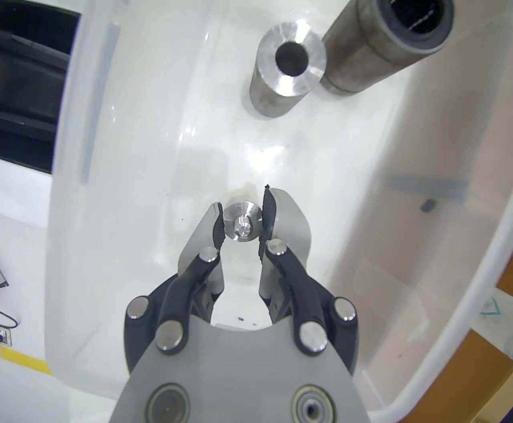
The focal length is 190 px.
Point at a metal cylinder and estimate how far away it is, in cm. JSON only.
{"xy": [291, 53], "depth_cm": 9.9}
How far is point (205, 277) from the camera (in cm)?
8.0
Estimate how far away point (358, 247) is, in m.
0.169
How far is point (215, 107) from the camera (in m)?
0.146
